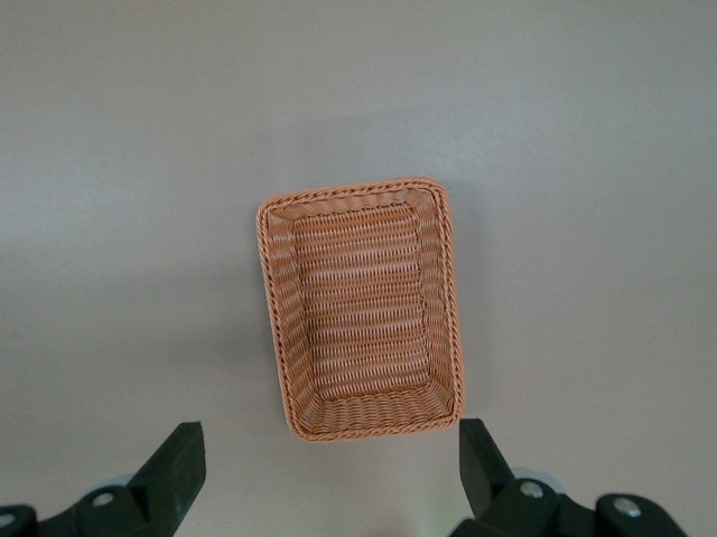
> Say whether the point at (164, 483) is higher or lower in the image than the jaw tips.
Lower.
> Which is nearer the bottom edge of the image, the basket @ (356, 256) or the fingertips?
The fingertips.
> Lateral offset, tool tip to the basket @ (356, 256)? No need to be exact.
0.01 metres to the right.
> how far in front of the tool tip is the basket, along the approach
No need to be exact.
0.45 metres.
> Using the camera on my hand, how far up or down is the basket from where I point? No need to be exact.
0.03 metres up.
